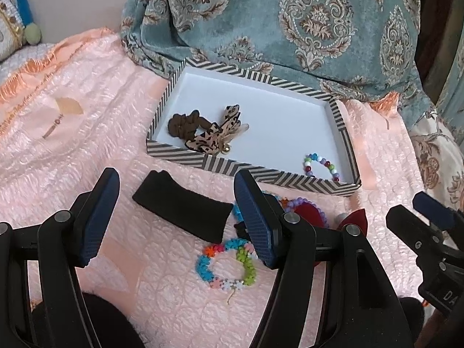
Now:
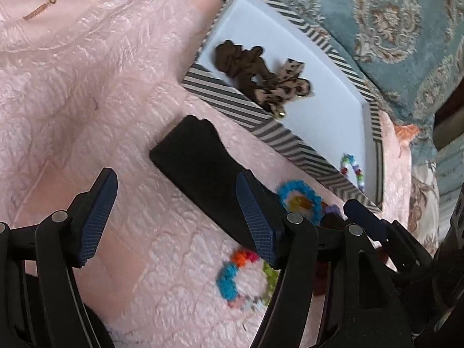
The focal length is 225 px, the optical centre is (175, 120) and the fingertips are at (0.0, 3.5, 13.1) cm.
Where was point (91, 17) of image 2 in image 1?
[85, 127]
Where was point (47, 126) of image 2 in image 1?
[73, 194]
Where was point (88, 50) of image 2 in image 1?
[86, 149]
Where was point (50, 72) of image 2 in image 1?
[68, 166]
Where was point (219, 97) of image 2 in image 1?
[172, 155]
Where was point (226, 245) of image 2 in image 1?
[197, 244]
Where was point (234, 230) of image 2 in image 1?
[201, 234]
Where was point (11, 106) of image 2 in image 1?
[50, 188]
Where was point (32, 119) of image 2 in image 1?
[64, 192]
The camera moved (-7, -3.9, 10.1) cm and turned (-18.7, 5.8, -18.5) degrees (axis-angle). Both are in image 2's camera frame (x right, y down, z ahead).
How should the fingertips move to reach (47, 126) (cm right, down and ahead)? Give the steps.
Match in image 1: (73, 194)
Lens distortion: too large to triangulate
Depth ≈ 13.0 cm
Right of the camera ≈ -8.4 cm
Down from the camera ≈ 0.4 cm
Offset = (right, down, depth) − fingertips = (-8.4, 0.4, 13.0) − (0.0, 3.5, 13.1) = (-8.4, -3.1, -0.1) cm
Between the fingers? no
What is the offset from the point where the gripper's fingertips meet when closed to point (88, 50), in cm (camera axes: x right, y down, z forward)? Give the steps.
Match in image 1: (86, 149)
Lens distortion: too large to triangulate
Depth ≈ 15.5 cm
Right of the camera ≈ -6.6 cm
Down from the camera ≈ -5.3 cm
Offset = (right, down, depth) − fingertips = (-6.6, -5.3, 15.5) − (0.0, 3.5, 13.1) = (-6.6, -8.8, 2.4) cm
Between the fingers? no
